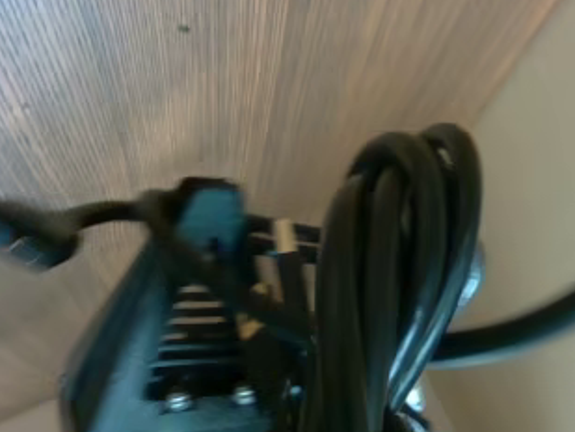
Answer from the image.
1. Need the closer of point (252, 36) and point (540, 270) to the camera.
point (252, 36)
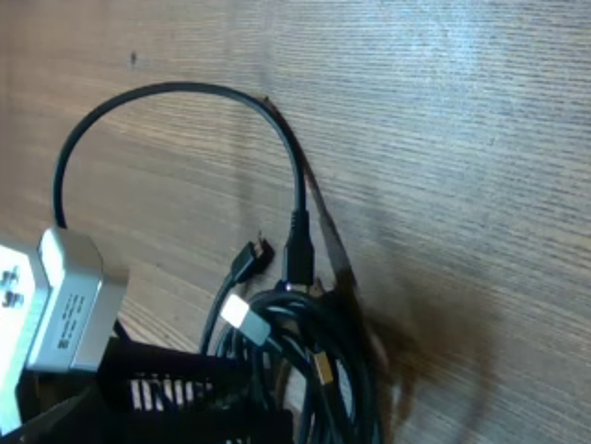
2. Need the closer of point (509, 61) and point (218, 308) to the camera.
point (509, 61)
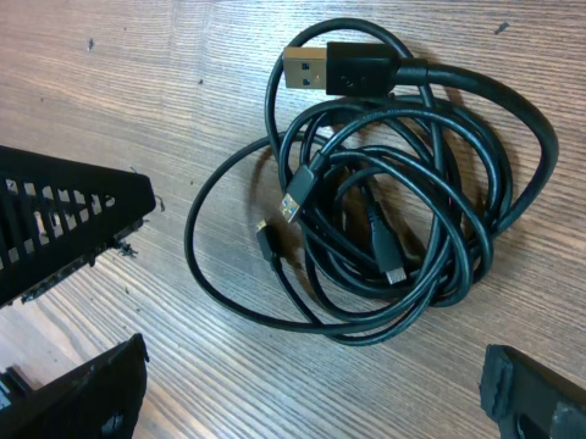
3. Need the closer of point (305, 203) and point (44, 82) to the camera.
point (305, 203)
